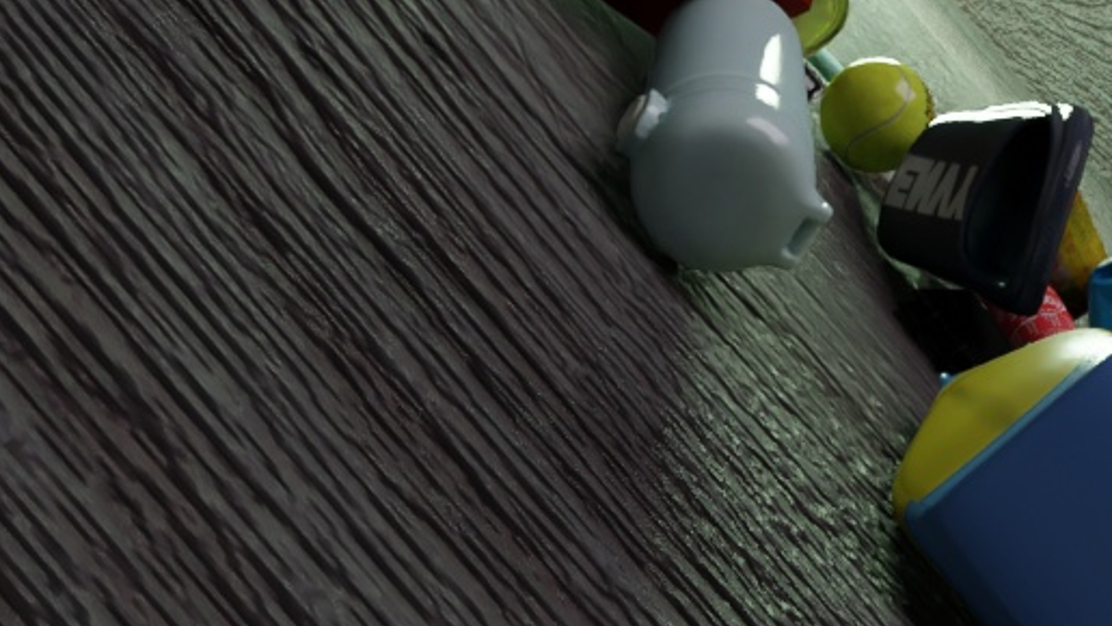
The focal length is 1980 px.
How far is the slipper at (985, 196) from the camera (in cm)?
105.1
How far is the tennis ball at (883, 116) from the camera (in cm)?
112.4
